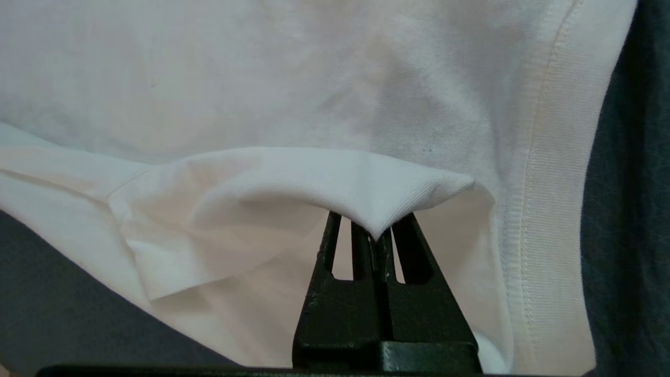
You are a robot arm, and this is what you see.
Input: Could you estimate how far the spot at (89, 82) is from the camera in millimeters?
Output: Around 240 millimeters.
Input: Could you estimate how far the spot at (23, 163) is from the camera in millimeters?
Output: Around 224 millimeters.
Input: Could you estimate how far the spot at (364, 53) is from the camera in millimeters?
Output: Around 158 millimeters.
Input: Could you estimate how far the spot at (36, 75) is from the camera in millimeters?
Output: Around 262 millimeters.
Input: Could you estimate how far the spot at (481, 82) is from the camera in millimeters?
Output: Around 137 millimeters.
